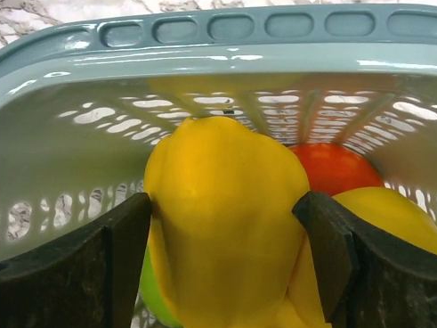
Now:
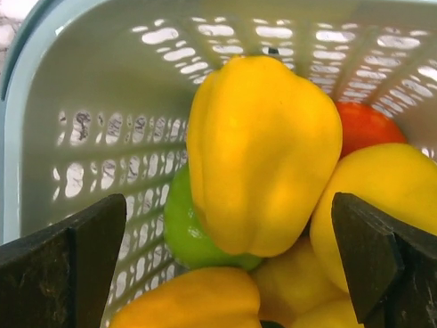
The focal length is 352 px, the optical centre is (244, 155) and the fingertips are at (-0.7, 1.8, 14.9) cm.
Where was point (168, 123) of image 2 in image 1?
[131, 187]
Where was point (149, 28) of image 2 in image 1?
[79, 111]
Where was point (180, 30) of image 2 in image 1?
[114, 108]
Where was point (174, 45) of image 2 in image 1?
[115, 120]
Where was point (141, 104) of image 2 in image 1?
[92, 179]
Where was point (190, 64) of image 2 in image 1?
[141, 131]
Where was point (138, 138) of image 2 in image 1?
[95, 212]
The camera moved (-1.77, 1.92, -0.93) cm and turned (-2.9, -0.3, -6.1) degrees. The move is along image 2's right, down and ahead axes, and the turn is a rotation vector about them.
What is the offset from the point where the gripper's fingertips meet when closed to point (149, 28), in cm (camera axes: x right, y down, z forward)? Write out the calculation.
In image 1: (79, 111)
Lens distortion: small
Corrected for the turn = (79, 111) rotated by (2.9, 0.3, 6.1) degrees = (86, 76)
Shift in x = 86 − 149 = -63 px
Pixels from centre = 86 − 244 = -158 px
Depth = (focal length × move right − pixels from centre × move ahead) / shift = (352 × (-1.77) − (-158) × (-0.93)) / (-63) = (-623.04 − 146.94) / (-63) = -769.98 / (-63) = 12.2 cm
Right of the camera = (x − centre x) × depth / focal length = (149 − 244) × 12.2 / 352 = -3.3 cm
Down from the camera = (y − centre y) × depth / focal length = (28 − 155) × 12.2 / 352 = -4.4 cm
From the fingertips = (right, down, depth) − fingertips = (-3.3, -4.4, 12.2) − (-0.7, 1.8, 14.9) = (-2.6, -6.2, -2.7) cm
Between the fingers? no
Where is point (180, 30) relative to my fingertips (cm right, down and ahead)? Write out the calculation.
In image 1: (114, 108)
Lens distortion: small
Corrected for the turn = (114, 108) rotated by (2.9, 0.3, 6.1) degrees = (122, 76)
Shift in x = 122 − 180 = -58 px
Pixels from centre = 122 − 244 = -122 px
Depth = (focal length × move right − pixels from centre × move ahead) / shift = (352 × (-1.77) − (-122) × (-0.93)) / (-58) = (-623.04 − 113.46) / (-58) = -736.5 / (-58) = 12.7 cm
Right of the camera = (x − centre x) × depth / focal length = (180 − 244) × 12.7 / 352 = -2.3 cm
Down from the camera = (y − centre y) × depth / focal length = (30 − 155) × 12.7 / 352 = -4.5 cm
From the fingertips = (right, down, depth) − fingertips = (-2.3, -4.5, 12.7) − (-0.7, 1.8, 14.9) = (-1.6, -6.3, -2.2) cm
Between the fingers? no
